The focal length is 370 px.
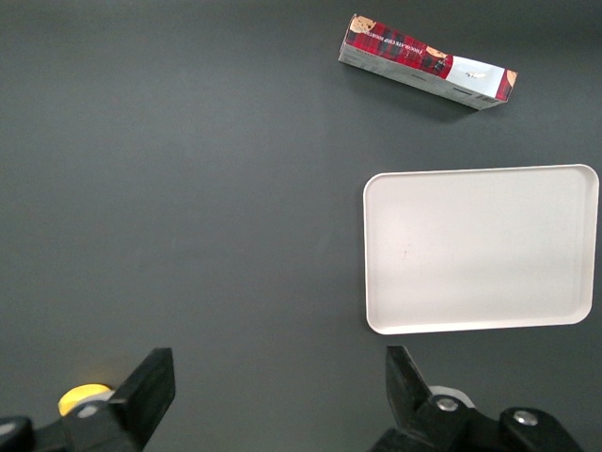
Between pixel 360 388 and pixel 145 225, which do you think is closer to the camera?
pixel 145 225

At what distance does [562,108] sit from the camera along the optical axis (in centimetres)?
55.4

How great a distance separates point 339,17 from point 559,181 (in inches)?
16.72

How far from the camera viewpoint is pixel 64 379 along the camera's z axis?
0.607 meters

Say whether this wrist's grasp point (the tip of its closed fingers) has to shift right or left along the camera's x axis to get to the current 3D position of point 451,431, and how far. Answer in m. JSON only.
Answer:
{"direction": "right", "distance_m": 0.049}

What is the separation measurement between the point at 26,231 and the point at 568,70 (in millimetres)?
871

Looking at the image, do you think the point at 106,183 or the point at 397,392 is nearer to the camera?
the point at 397,392

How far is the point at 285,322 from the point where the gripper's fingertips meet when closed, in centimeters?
44.5

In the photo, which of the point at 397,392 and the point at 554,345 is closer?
the point at 397,392

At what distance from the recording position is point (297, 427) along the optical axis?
0.621 metres

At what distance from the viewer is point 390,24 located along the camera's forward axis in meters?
0.537

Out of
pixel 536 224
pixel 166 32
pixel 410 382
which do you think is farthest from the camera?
pixel 536 224

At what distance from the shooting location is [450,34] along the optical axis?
53.9 cm

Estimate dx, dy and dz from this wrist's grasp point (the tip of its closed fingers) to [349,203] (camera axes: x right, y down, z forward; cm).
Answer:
(8.4, -9.5, 40.9)

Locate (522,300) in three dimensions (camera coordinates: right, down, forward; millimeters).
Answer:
(361, 115, 597)

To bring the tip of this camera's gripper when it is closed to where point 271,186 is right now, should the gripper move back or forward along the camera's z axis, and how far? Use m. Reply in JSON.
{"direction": "forward", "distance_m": 0.404}

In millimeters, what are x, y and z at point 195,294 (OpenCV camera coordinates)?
(-175, 102, 590)

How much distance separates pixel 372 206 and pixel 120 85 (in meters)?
0.425

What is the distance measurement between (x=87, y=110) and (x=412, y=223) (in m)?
0.528

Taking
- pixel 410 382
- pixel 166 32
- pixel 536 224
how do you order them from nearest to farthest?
pixel 410 382 < pixel 166 32 < pixel 536 224

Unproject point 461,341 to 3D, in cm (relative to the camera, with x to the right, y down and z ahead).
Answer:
(26.3, 18.4, 60.6)

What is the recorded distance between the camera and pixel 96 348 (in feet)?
1.971

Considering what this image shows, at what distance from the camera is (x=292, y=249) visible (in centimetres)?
58.1

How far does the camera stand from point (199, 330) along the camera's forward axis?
0.598 meters

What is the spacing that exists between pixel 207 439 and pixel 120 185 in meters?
0.448

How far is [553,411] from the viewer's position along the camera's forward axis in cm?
62.1

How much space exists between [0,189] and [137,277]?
0.810 ft
